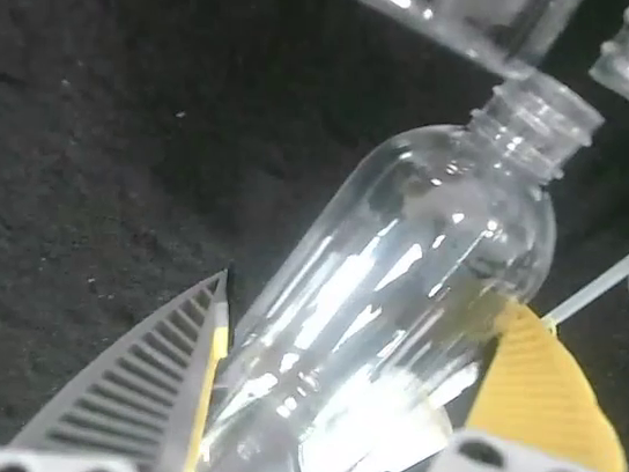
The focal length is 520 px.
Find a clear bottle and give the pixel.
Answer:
(417, 244)

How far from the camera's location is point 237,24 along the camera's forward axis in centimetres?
11.3

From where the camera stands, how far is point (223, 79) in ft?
0.39

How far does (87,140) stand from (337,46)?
0.06 meters

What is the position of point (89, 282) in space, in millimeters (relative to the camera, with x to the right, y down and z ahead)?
(-61, 13, 141)

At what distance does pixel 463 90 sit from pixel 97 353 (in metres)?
0.12

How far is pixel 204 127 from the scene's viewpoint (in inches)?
4.85

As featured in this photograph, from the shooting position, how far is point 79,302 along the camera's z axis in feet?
0.47

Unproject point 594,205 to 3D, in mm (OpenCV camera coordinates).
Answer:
(68, -8, 131)

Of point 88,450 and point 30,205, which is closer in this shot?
point 88,450

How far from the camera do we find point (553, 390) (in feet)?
0.32

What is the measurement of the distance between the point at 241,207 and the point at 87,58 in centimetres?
4.9

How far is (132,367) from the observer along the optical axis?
0.315 ft

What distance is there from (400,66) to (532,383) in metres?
0.07

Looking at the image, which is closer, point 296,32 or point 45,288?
point 296,32

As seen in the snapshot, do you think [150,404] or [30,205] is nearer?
[150,404]

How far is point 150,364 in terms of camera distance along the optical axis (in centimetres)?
9.9

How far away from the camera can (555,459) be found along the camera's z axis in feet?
0.26
